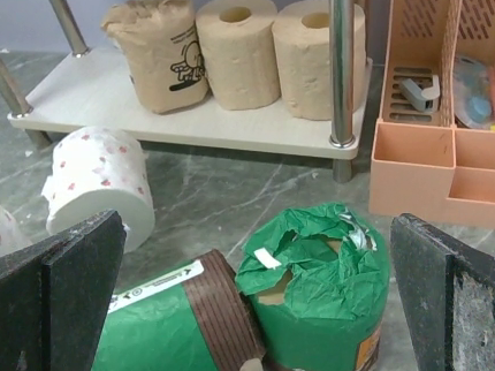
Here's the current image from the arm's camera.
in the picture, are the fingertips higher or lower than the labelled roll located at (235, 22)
lower
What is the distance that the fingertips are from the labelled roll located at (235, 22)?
44.2 centimetres
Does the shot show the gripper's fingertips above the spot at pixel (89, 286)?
yes
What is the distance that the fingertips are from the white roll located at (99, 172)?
38.0 centimetres
